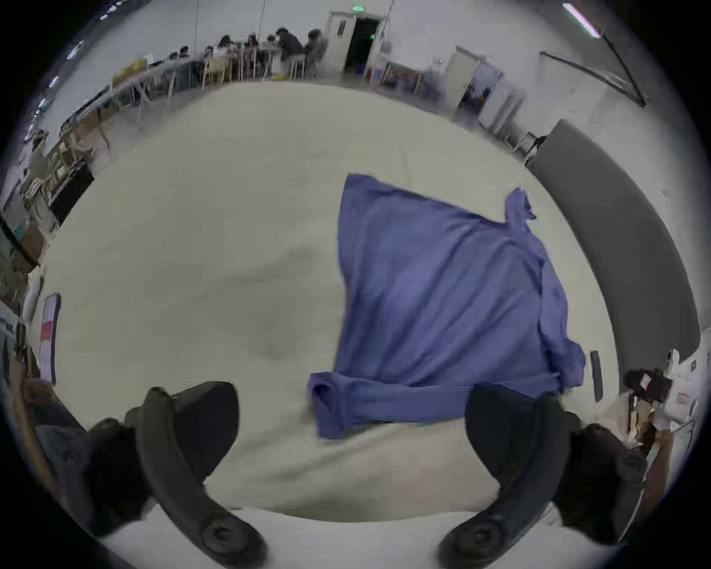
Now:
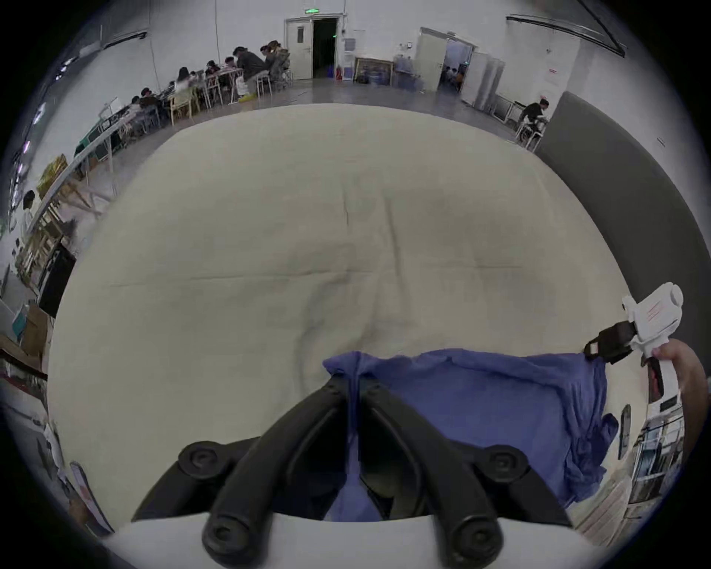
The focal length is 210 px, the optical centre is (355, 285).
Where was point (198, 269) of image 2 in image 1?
[282, 148]
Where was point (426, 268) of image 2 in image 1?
[422, 179]
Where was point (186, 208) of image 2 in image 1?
[265, 124]
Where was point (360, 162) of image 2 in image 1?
[387, 131]
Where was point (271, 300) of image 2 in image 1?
[334, 166]
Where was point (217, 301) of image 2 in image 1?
[297, 161]
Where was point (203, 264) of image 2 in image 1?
[286, 147]
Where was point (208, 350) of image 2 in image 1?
[288, 177]
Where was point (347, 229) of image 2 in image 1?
[379, 154]
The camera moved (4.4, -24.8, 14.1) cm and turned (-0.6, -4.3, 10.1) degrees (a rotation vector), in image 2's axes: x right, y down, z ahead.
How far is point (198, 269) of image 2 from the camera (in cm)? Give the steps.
In image 1: (282, 148)
Lens distortion: too large to triangulate
Estimated depth ≈ 24.6 cm
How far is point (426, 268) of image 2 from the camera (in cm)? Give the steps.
In image 1: (422, 179)
Lens distortion: too large to triangulate
Estimated depth ≈ 27.2 cm
